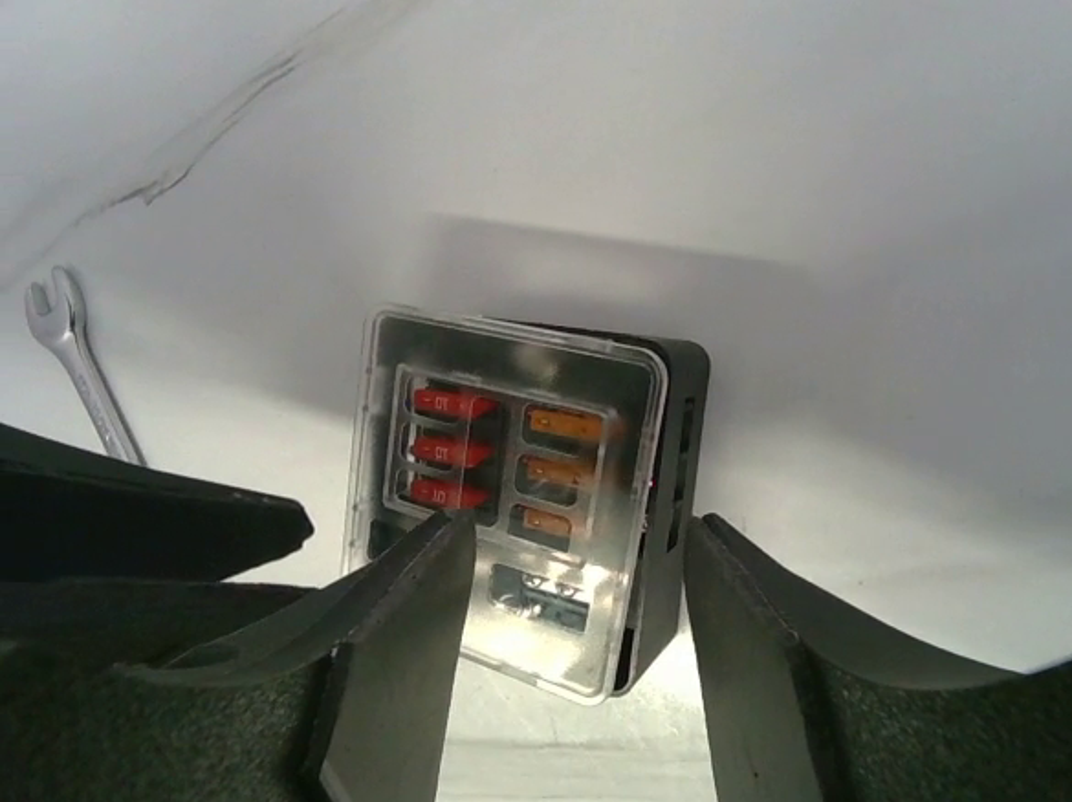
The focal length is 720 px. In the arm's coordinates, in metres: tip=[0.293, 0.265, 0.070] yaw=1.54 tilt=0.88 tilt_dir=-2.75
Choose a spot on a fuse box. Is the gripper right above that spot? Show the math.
Fuse box: pixel (556, 434)
Spot straight below the gripper: (611, 508)
Gap right in the image ≈ -0.015 m
Gap up in the image ≈ 0.017 m
Image right, in the arm's axes = (cos(yaw), sin(yaw)) = (cos(1.54), sin(1.54)) = (0.031, 1.000)
Image up, in the arm's axes = (-sin(yaw), cos(yaw)) = (-1.000, 0.031)
Move = gap right × image right + gap up × image up = -0.015 × (0.031, 1.000) + 0.017 × (-1.000, 0.031) = (-0.017, -0.014) m
New position = tip + move = (0.293, 0.265) + (-0.017, -0.014) = (0.276, 0.251) m
Distance to move = √((-0.017)² + (-0.014)²) = 0.022 m
Lined up (within 0.02 m)? 0.022 ≥ 0.02, so no
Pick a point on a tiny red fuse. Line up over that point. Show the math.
Tiny red fuse: pixel (433, 449)
Spot straight below the gripper: (611, 508)
Gap right in the image ≈ -0.051 m
Gap up in the image ≈ 0.011 m
Image right, in the arm's axes = (cos(yaw), sin(yaw)) = (cos(1.54), sin(1.54)) = (0.031, 1.000)
Image up, in the arm's axes = (-sin(yaw), cos(yaw)) = (-1.000, 0.031)
Move = gap right × image right + gap up × image up = -0.051 × (0.031, 1.000) + 0.011 × (-1.000, 0.031) = (-0.013, -0.051) m
New position = tip + move = (0.293, 0.265) + (-0.013, -0.051) = (0.280, 0.214) m
Distance to move = √((-0.013)² + (-0.051)²) = 0.053 m
Already lined up (within 0.02 m)? 0.053 ≥ 0.02, so no
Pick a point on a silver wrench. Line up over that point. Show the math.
Silver wrench: pixel (55, 308)
Spot straight below the gripper: (611, 508)
Gap right in the image ≈ -0.279 m
Gap up in the image ≈ 0.059 m
Image right, in the arm's axes = (cos(yaw), sin(yaw)) = (cos(1.54), sin(1.54)) = (0.031, 1.000)
Image up, in the arm's axes = (-sin(yaw), cos(yaw)) = (-1.000, 0.031)
Move = gap right × image right + gap up × image up = -0.279 × (0.031, 1.000) + 0.059 × (-1.000, 0.031) = (-0.068, -0.277) m
New position = tip + move = (0.293, 0.265) + (-0.068, -0.277) = (0.225, -0.012) m
Distance to move = √((-0.068)² + (-0.277)²) = 0.285 m
Already lined up (within 0.02 m)? 0.285 ≥ 0.02, so no
